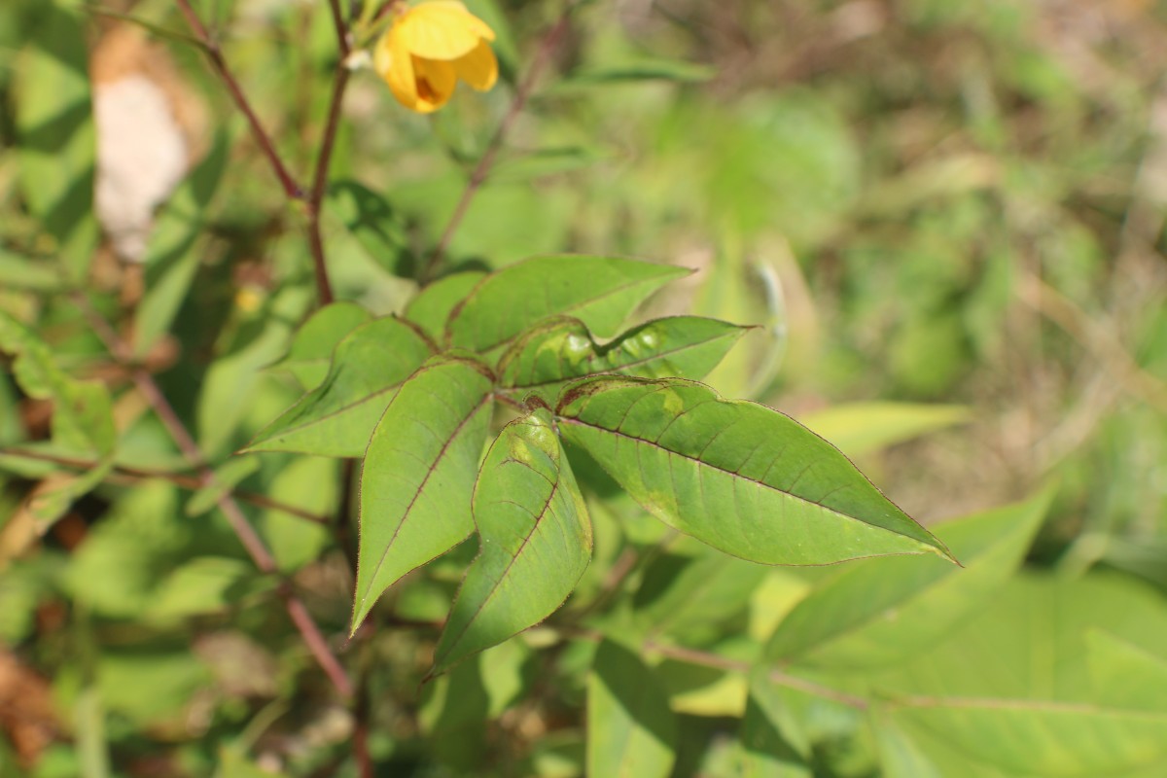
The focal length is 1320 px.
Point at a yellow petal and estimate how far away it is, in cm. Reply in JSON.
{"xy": [397, 68], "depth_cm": 19.4}
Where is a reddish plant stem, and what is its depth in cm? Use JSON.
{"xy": [224, 503], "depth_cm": 26.0}
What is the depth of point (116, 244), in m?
0.362
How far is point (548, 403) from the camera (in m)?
0.172
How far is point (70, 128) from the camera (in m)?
0.251
